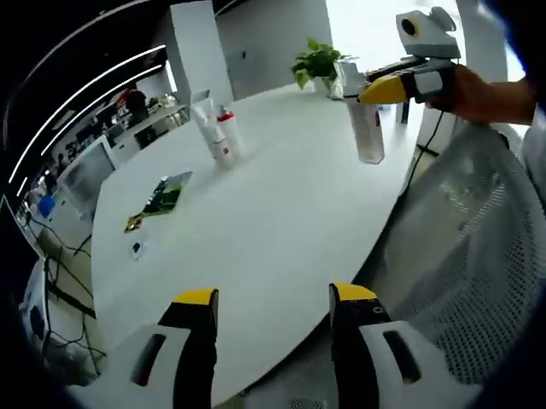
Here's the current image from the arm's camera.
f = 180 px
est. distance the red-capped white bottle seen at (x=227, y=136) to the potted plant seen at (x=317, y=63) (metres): 0.80
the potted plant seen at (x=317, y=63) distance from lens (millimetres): 772
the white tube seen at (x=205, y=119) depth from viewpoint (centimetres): 37
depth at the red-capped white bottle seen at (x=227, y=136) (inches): 17
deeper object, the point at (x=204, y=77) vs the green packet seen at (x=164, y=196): point at (x=204, y=77)
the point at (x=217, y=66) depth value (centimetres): 213
